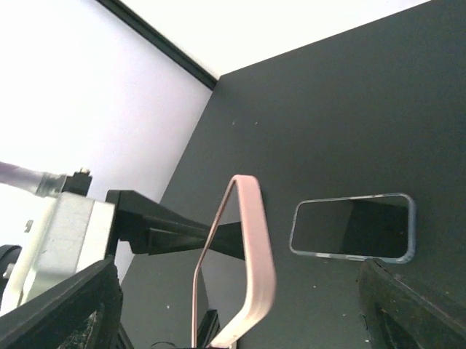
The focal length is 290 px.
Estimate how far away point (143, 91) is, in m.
0.777
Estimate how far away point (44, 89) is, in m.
0.654
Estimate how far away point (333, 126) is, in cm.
43.6
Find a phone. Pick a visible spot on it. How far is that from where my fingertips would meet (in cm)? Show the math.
Where the fingertips would meet: pixel (238, 274), depth: about 9.6 cm
Phone: pixel (357, 228), depth: about 32.9 cm
Forward = object depth - fingertip depth = 32.9 - 9.6 = 23.3 cm
Right of the fingertips: about 14.5 cm
Down from the fingertips: about 2.9 cm
Total distance = sqrt(forward^2 + right^2 + down^2) = sqrt(23.3^2 + 14.5^2 + 2.9^2) = 27.6 cm
